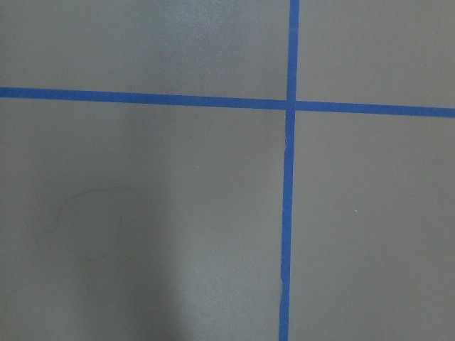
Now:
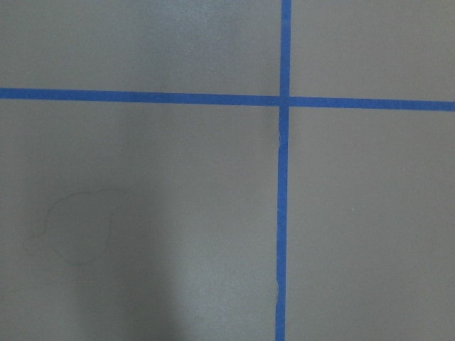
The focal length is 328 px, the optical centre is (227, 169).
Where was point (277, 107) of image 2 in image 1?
[284, 111]
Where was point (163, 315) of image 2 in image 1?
[170, 310]
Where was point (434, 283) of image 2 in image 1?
[434, 284]
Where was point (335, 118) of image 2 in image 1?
[339, 123]
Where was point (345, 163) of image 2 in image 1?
[348, 166]
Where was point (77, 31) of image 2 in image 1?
[92, 35]
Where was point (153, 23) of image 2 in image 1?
[165, 28]
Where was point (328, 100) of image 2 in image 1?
[333, 105]
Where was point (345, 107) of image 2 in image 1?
[349, 112]
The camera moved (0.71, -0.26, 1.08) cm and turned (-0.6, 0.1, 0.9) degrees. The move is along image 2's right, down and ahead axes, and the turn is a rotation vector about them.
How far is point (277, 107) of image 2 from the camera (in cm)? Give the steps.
Same point in image 1: (284, 111)
Lens distortion: small
Corrected for the turn = (284, 111) rotated by (0.6, -0.1, -0.9) degrees = (283, 107)
Shift in x = 283 - 277 = 6 px, too small to triangulate
Estimated depth ≈ 32.9 cm
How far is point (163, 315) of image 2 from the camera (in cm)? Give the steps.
Same point in image 1: (170, 310)
Lens distortion: small
Corrected for the turn = (170, 310) rotated by (0.6, -0.1, -0.9) degrees = (172, 307)
Shift in x = 172 - 163 = 9 px, too small to triangulate
Estimated depth ≈ 32.3 cm
